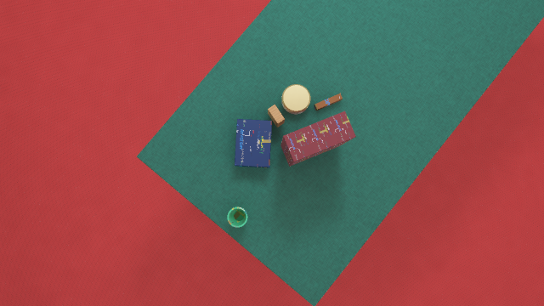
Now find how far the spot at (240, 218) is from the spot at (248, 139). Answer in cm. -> 23 cm
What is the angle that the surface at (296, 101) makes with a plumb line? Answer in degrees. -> 90 degrees
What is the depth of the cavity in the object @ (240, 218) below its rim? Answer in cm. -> 5 cm
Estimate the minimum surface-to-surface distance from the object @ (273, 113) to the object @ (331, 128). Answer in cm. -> 5 cm
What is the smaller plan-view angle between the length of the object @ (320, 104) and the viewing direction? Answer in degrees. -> 64 degrees
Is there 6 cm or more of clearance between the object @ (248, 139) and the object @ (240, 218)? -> yes
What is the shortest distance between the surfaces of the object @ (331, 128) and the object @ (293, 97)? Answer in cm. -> 7 cm
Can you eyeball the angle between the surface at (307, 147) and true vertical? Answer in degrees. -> 90 degrees
